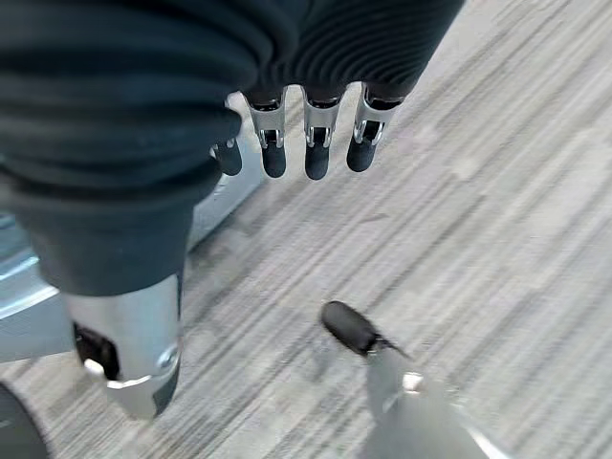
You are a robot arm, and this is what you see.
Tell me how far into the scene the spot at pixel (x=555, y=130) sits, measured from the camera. approximately 63.0 cm
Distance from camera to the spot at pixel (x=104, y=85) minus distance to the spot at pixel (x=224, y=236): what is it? approximately -59.2 cm
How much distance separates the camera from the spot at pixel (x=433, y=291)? approximately 58.9 cm
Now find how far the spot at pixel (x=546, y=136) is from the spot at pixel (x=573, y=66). approximately 19.2 cm
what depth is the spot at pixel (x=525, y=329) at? approximately 56.8 cm
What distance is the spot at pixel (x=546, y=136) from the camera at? approximately 62.9 cm
